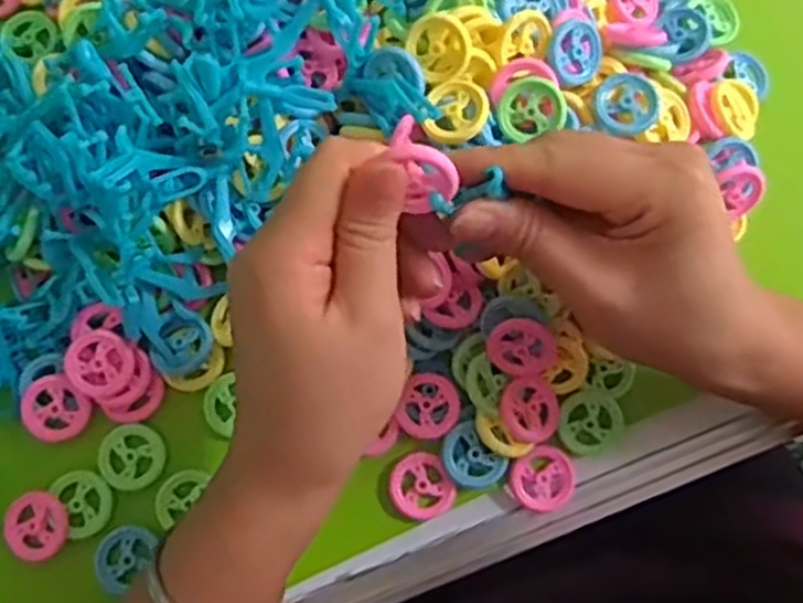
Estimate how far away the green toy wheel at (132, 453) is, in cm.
38.6
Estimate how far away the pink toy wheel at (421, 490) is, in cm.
37.7
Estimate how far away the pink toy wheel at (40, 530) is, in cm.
37.5
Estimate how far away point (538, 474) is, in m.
0.376
